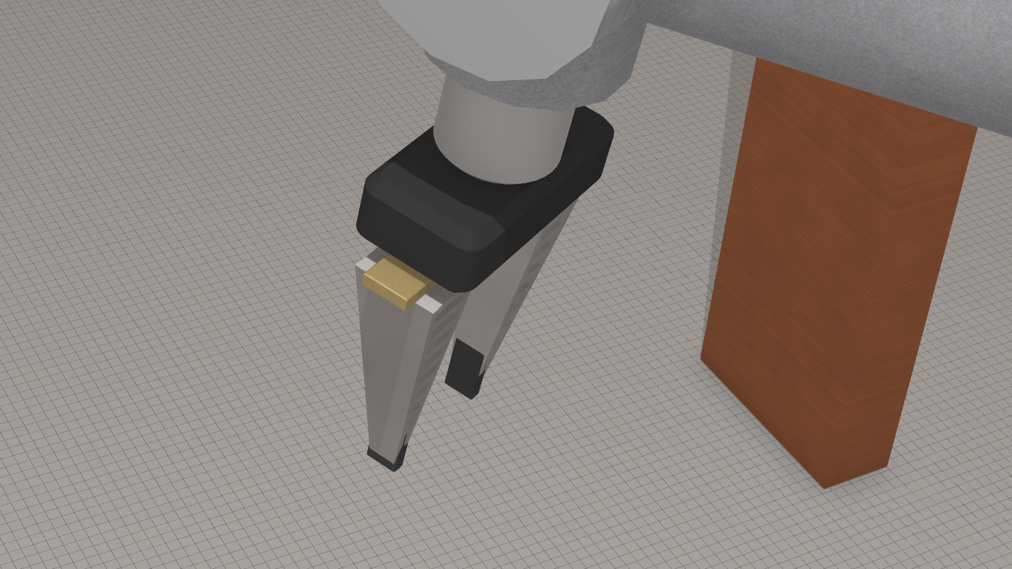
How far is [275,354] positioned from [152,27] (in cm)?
76.3

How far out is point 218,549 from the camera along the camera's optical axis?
2281mm

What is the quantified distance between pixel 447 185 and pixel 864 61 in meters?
0.185

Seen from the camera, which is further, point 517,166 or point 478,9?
point 517,166

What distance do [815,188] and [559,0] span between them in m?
1.677

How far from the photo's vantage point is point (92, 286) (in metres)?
2.618

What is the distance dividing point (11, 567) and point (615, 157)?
1.085 meters

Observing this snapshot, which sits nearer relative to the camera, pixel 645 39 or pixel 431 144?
pixel 431 144

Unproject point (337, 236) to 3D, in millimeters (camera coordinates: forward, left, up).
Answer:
(2743, 217, 62)

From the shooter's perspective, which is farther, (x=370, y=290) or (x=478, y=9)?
(x=370, y=290)

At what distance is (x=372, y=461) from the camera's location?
2413 millimetres

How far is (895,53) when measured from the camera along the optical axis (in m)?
0.623

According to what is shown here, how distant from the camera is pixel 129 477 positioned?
2.357 m

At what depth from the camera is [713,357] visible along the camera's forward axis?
2.577 meters

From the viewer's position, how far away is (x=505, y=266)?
33.50 inches

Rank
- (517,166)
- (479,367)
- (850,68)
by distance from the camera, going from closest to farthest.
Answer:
(850,68) < (517,166) < (479,367)

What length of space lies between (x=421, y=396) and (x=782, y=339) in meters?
1.644

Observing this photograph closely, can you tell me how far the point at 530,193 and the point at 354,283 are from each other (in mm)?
1907

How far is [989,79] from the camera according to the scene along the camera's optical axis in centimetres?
61.0

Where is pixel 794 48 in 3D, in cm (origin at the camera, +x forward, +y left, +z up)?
(64.5, -8.7, 7.2)

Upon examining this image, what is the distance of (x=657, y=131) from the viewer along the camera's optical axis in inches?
118.35

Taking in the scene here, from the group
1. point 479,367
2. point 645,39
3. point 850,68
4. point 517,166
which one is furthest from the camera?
point 645,39

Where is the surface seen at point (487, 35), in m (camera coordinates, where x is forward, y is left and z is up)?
(0.683, 0.006, 0.080)
